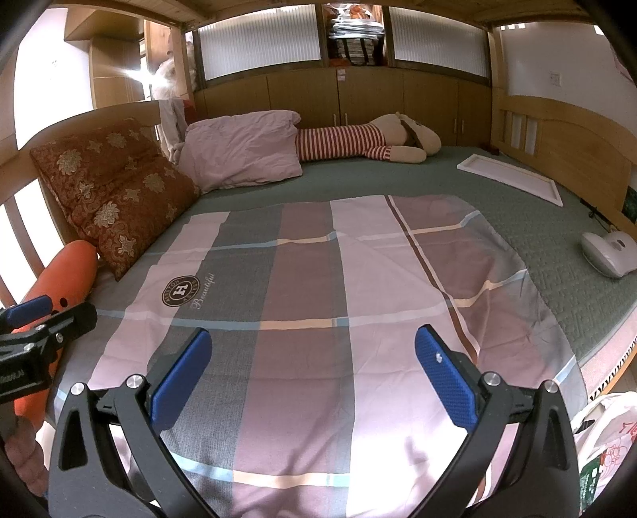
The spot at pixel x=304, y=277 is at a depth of 398 millimeters.
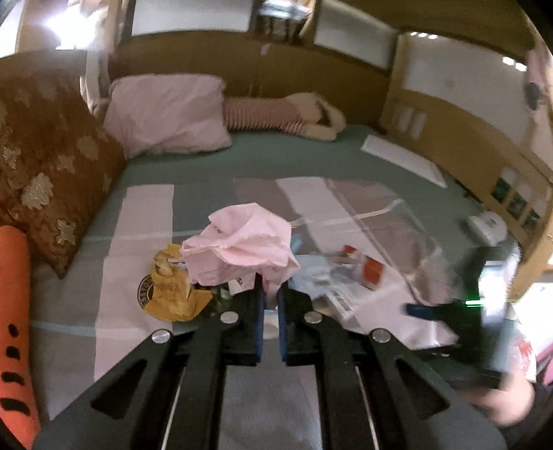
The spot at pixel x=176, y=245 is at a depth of 317 millimeters.
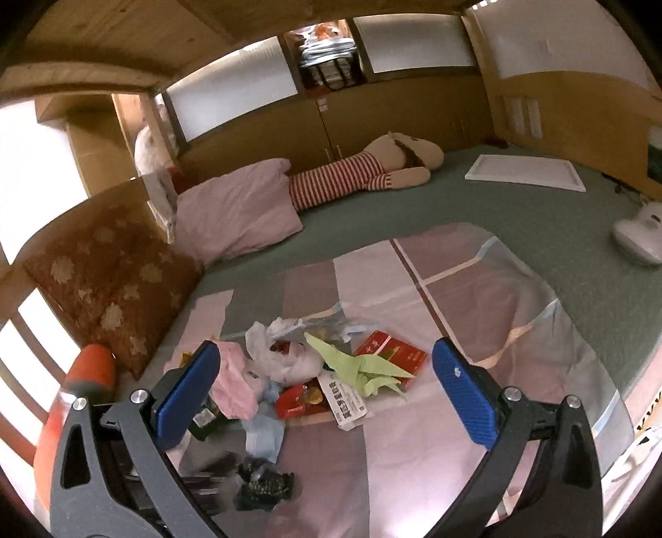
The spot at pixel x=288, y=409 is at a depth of 274 millimeters.
